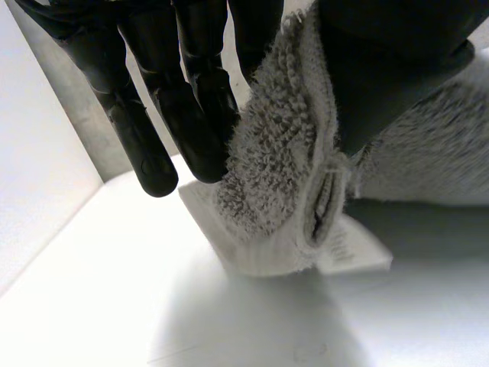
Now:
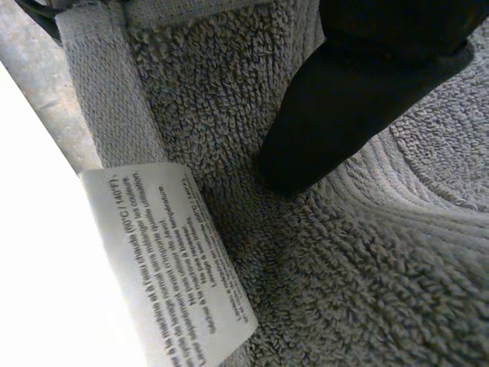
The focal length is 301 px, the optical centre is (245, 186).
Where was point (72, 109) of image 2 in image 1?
[100, 124]
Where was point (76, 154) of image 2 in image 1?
[100, 159]
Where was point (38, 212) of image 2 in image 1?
[74, 204]
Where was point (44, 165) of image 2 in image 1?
[78, 168]
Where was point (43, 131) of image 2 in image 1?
[77, 141]
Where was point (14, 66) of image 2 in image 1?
[60, 89]
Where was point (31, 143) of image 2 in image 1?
[70, 150]
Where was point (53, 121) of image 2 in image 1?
[85, 133]
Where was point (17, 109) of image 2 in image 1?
[61, 124]
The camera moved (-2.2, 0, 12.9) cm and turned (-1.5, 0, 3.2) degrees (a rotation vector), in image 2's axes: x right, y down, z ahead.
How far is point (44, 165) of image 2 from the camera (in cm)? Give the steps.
Same point in image 1: (78, 168)
Lens distortion: small
Without the rotation = (78, 168) rotated by (1.5, 0, -3.2) degrees = (77, 169)
Shift in x = 77 - 44 = 33 px
Pixels from centre = 77 - 245 = -168 px
Depth = (focal length * move right - pixels from centre * move ahead) / shift = (301 * (-2.2) - (-168) * 12.9) / 33 = (-662.2 - (-2167.2)) / 33 = 1505 / 33 = 45.6 cm
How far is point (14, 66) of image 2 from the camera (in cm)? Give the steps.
Same point in image 1: (60, 89)
Lens distortion: small
Without the rotation = (60, 89) rotated by (1.5, 0, -3.2) degrees = (53, 91)
Shift in x = 53 - 14 = 39 px
Pixels from centre = 53 - 245 = -192 px
Depth = (focal length * move right - pixels from centre * move ahead) / shift = (301 * (-2.2) - (-192) * 12.9) / 39 = (-662.2 - (-2476.8)) / 39 = 1814.6 / 39 = 46.5 cm
